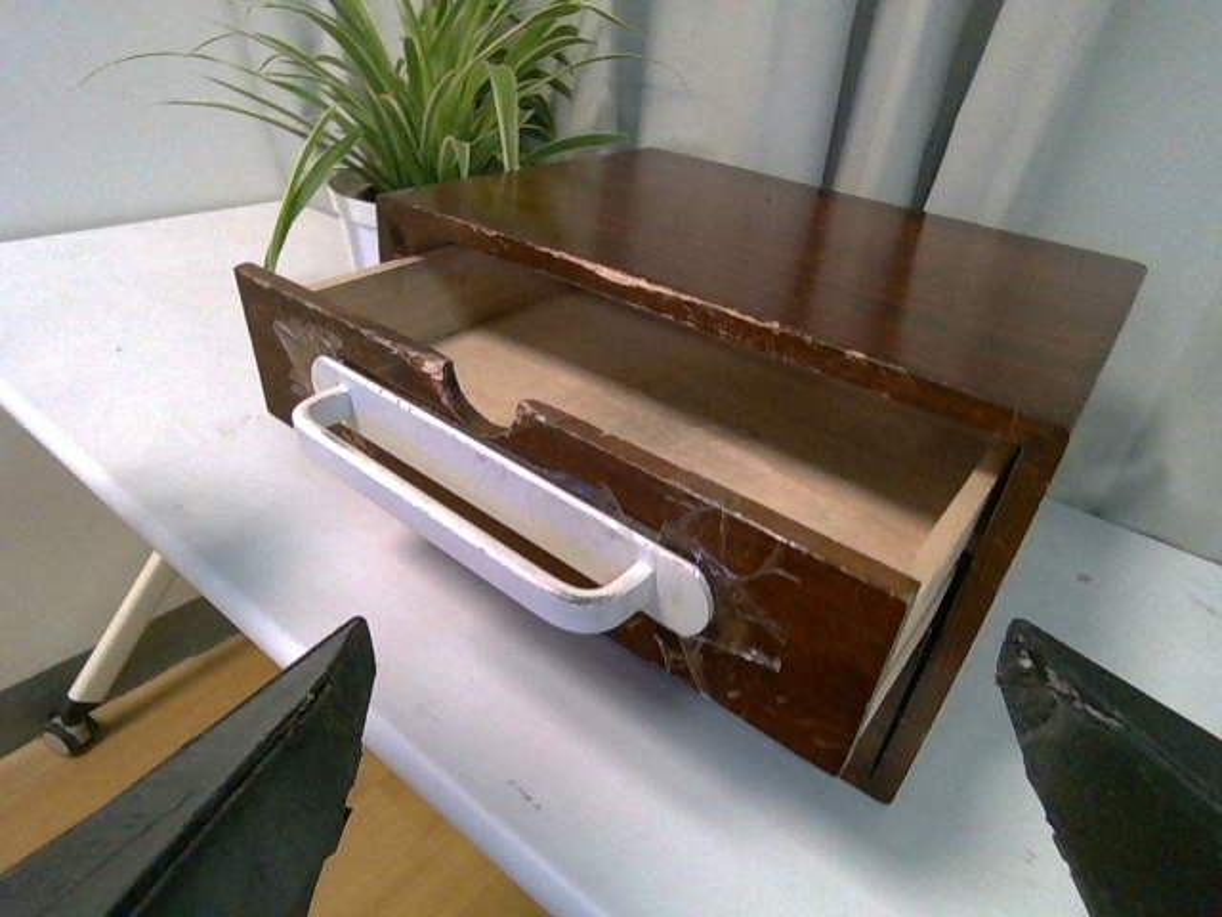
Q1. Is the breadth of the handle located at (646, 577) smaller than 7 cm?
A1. Yes

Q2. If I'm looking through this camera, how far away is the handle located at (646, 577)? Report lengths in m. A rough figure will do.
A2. The depth is 0.24 m.

